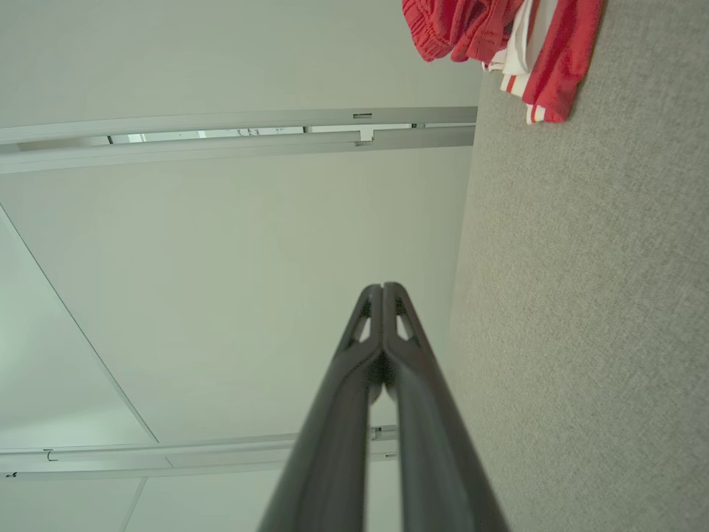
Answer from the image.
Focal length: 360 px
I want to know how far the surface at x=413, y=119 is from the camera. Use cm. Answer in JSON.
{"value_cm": 68.6}

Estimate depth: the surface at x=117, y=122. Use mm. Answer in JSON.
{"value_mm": 652}

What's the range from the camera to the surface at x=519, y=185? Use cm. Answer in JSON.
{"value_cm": 28.0}

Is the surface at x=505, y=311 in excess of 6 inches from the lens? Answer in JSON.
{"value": true}

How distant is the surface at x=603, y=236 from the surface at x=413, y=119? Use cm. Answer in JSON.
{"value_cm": 56.2}

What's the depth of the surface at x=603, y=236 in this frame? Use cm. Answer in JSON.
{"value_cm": 18.9}

